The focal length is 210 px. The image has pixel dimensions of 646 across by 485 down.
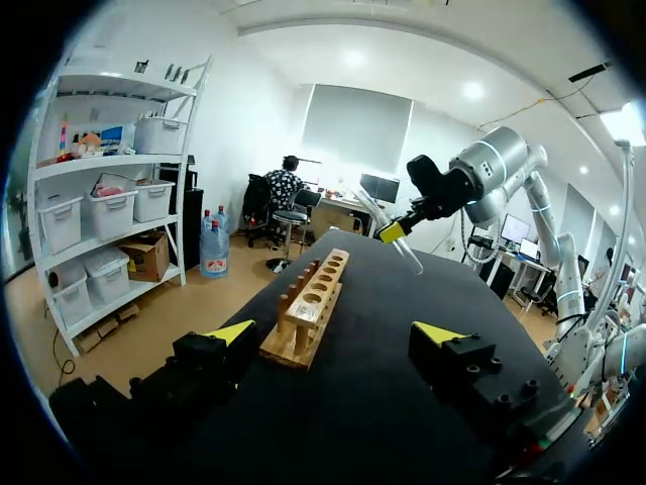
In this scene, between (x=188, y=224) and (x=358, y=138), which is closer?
(x=188, y=224)

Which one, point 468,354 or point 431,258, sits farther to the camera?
point 431,258

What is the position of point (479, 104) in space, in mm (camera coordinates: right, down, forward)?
(1745, -1690, 1639)

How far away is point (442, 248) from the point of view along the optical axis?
2.922 m

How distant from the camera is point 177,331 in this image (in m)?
0.974

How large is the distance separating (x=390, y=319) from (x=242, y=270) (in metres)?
1.801

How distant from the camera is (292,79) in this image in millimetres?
2432

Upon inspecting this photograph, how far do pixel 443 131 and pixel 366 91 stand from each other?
1.234m

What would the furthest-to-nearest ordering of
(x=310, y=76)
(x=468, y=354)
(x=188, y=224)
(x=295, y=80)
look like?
1. (x=295, y=80)
2. (x=310, y=76)
3. (x=188, y=224)
4. (x=468, y=354)

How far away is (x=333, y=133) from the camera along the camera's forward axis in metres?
2.776

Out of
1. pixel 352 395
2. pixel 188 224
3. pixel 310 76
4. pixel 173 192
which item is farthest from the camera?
pixel 310 76

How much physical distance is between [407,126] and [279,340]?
3053mm

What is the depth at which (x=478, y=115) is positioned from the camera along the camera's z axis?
1.892 metres

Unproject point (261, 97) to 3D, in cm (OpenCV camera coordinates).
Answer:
(-90.3, -189.8, 210.6)

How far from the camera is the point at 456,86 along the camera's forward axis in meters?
1.528

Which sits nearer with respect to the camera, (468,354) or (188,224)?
(468,354)

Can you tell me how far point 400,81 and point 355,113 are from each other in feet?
2.806

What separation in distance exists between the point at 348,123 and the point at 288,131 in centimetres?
96.4

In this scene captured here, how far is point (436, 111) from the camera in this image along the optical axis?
7.553 ft

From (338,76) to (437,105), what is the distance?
1.391 metres

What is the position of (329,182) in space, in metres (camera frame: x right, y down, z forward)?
(-0.050, -0.931, 2.978)

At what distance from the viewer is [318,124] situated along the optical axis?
2789mm

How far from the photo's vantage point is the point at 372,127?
2.608 meters
